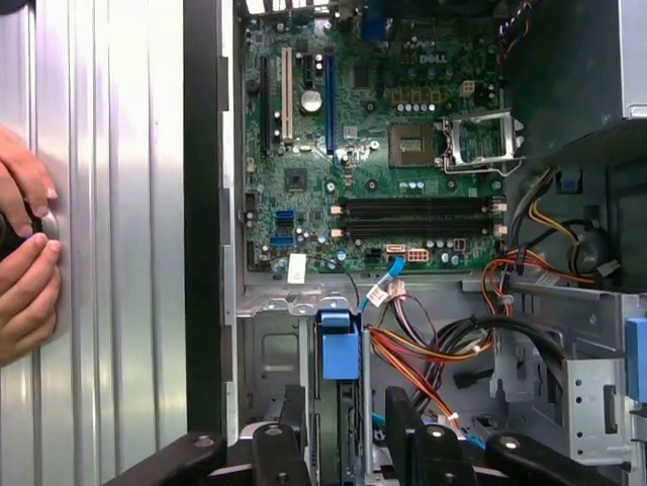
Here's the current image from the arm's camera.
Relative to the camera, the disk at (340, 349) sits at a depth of 23.5 centimeters.
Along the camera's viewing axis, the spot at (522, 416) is 35.2 centimeters out.
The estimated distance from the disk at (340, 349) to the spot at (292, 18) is 31.9 centimeters.
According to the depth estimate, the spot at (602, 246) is 38.1 centimeters from the camera.
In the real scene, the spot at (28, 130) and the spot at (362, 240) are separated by 34.8 centimeters, point to point.
